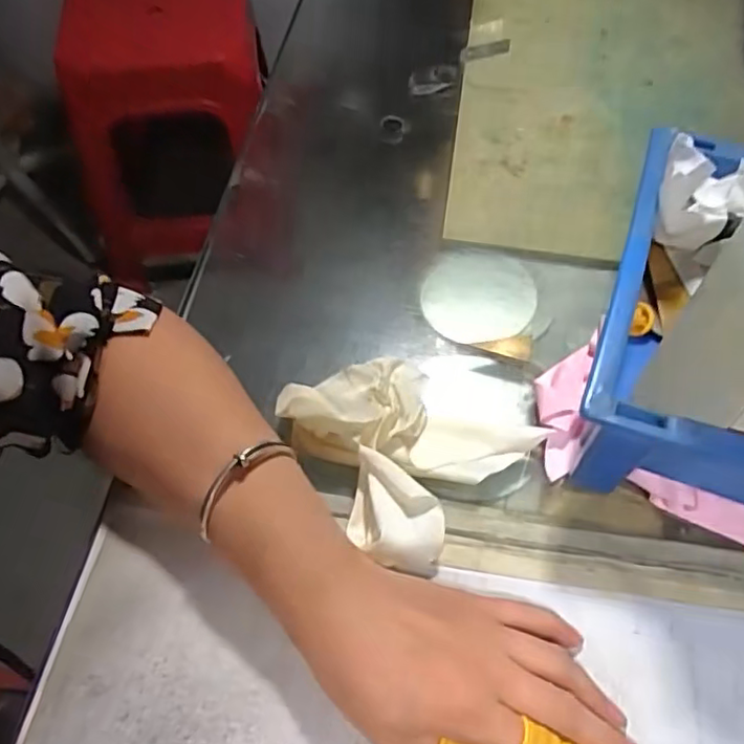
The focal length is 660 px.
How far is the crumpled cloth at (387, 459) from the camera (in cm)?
36.2
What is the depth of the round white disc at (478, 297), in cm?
43.4
